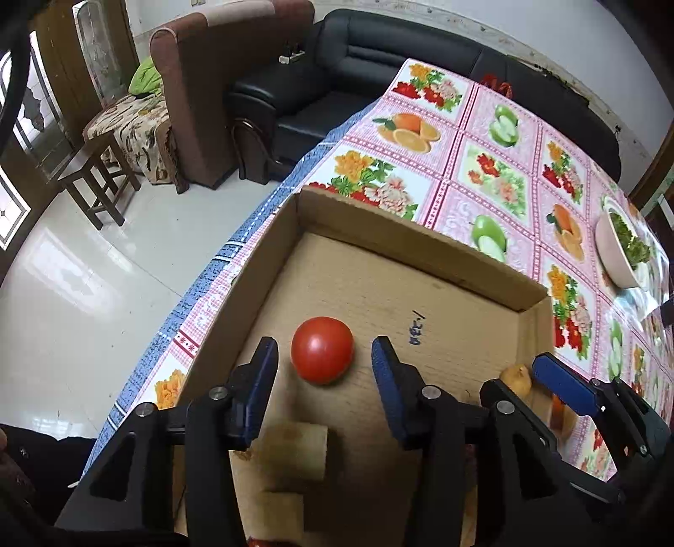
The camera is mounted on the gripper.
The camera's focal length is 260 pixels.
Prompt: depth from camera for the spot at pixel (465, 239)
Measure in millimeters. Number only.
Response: 203

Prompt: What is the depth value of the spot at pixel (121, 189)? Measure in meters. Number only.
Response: 1.153

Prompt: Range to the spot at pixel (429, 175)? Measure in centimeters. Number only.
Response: 23.2

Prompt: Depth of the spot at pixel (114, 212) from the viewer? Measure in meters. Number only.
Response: 1.084

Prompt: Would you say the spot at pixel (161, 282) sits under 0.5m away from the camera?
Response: No

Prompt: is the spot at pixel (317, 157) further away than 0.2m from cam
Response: Yes

